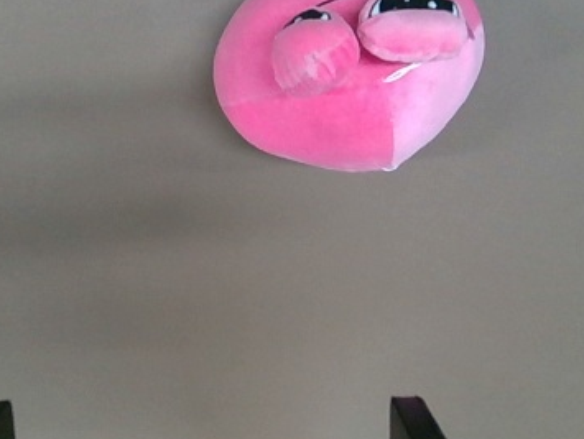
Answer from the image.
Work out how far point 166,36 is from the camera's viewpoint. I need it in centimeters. 49.3 cm.
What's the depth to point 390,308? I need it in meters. 0.578 m.
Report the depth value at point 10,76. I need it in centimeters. 50.1 cm.
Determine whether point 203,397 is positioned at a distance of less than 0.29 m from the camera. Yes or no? No.
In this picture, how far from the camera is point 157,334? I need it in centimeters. 58.2 cm.
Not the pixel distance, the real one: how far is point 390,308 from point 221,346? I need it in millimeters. 157 mm.
